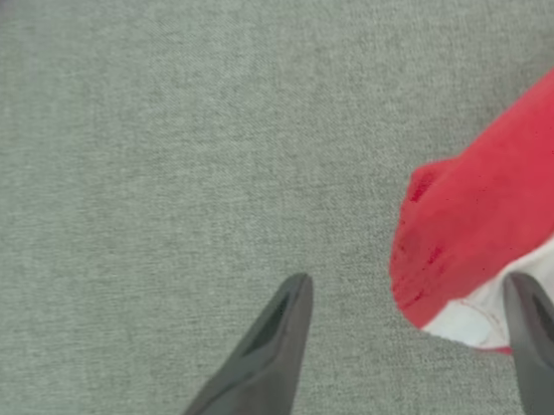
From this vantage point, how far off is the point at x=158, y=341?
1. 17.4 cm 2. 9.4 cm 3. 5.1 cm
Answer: 1
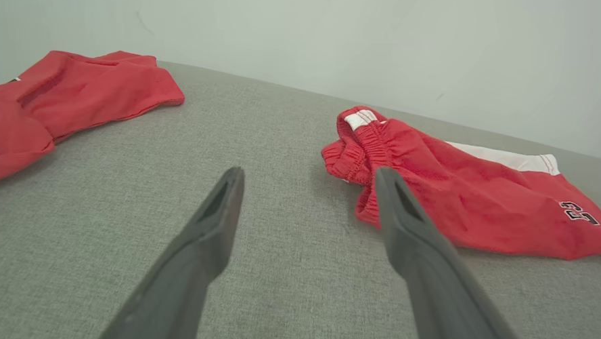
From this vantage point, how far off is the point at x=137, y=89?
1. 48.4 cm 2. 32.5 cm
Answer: 2
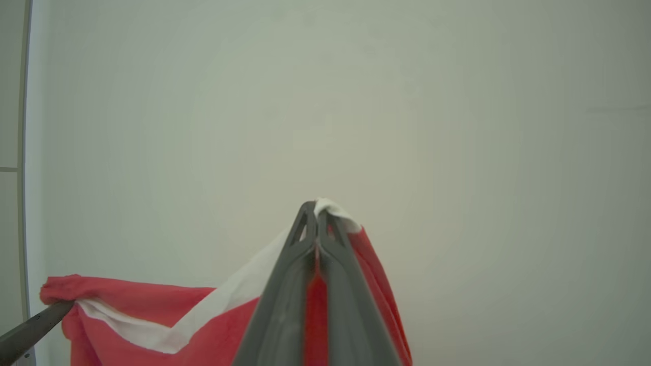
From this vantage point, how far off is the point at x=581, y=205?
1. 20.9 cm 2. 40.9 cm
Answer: 1
